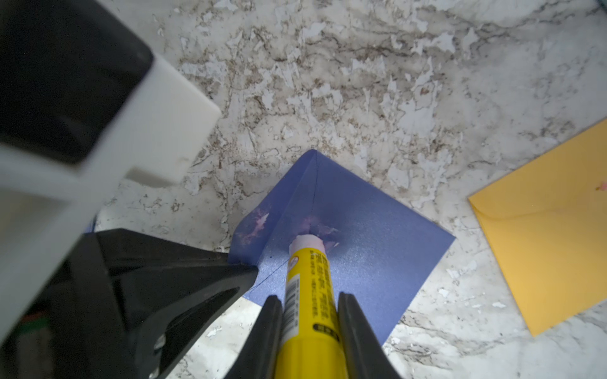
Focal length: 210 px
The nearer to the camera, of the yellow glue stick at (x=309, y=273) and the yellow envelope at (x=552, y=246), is the yellow glue stick.
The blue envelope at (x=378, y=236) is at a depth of 142 mm.
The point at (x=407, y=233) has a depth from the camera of 143 mm.
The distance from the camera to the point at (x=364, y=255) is 144 mm.
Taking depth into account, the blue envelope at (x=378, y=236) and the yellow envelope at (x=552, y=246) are 122 mm apart.
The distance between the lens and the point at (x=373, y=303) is 150 mm.
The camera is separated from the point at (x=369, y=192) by 139 mm.
